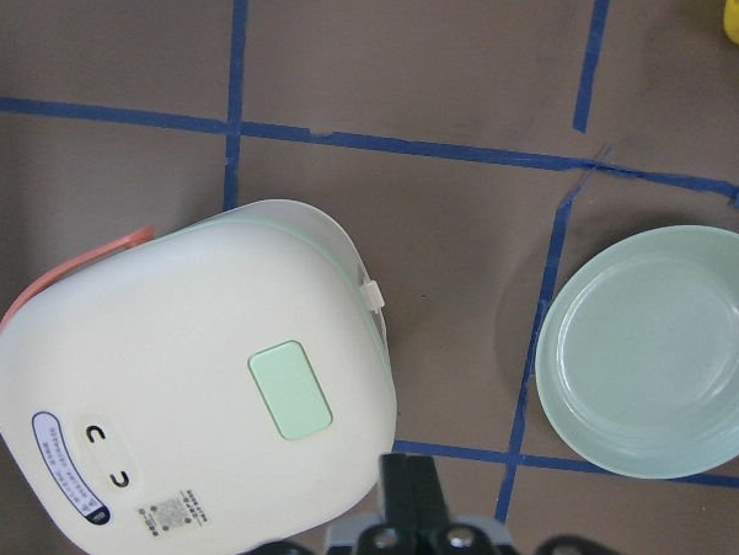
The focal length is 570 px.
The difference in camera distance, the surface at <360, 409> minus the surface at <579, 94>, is -13.4 centimeters.
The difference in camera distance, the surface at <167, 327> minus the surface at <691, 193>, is -16.4 centimeters.
